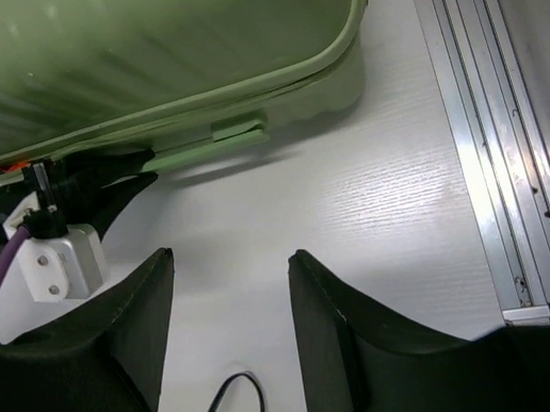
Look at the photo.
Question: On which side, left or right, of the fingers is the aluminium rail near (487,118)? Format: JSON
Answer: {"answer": "right"}

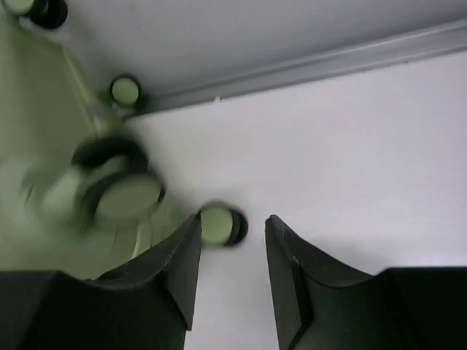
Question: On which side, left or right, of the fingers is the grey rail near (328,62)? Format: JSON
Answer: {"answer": "right"}

